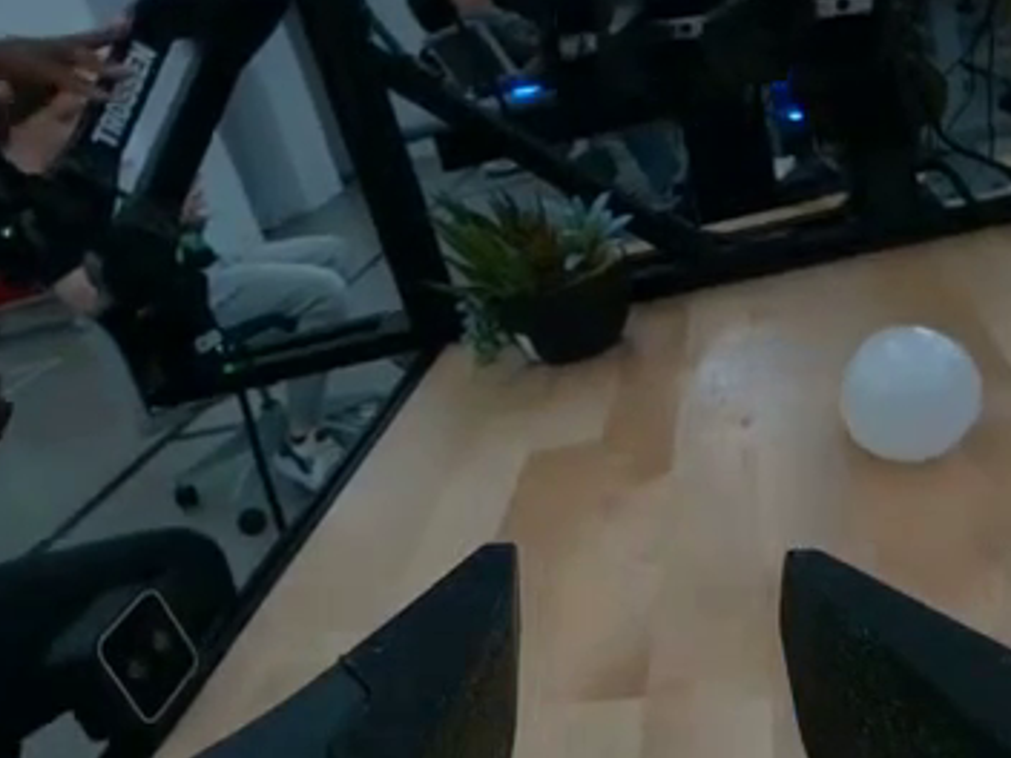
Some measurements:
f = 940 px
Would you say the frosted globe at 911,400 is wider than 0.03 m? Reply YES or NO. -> YES
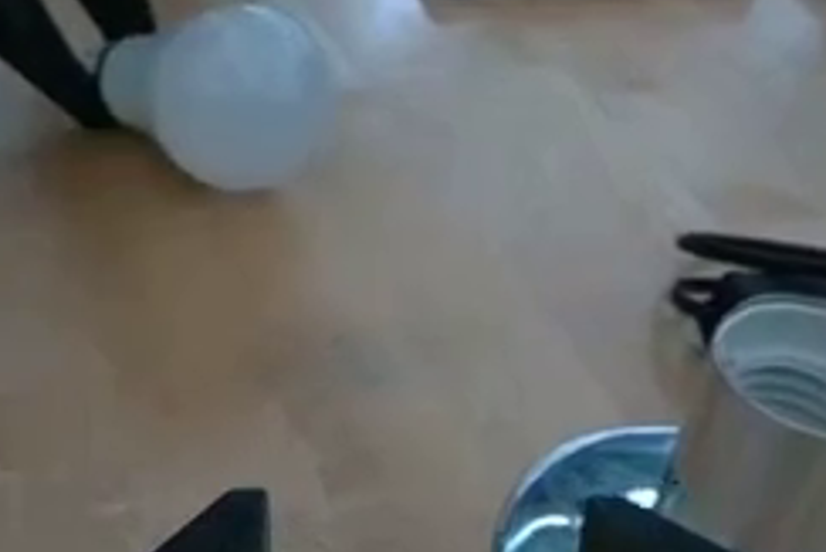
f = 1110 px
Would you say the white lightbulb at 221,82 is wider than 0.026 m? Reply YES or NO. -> YES
